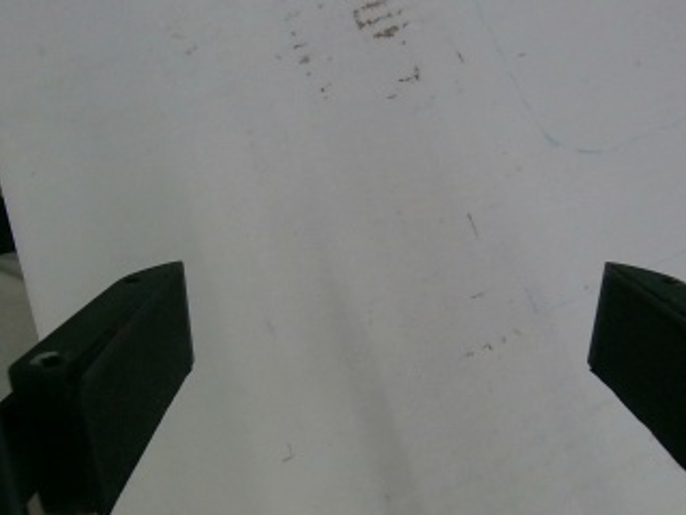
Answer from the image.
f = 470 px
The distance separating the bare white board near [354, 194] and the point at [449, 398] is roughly 12 centimetres.
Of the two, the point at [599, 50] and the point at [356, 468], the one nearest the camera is the point at [356, 468].
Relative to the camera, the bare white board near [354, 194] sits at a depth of 26 centimetres.
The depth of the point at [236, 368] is 24 centimetres.
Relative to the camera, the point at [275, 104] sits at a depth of 27 centimetres.
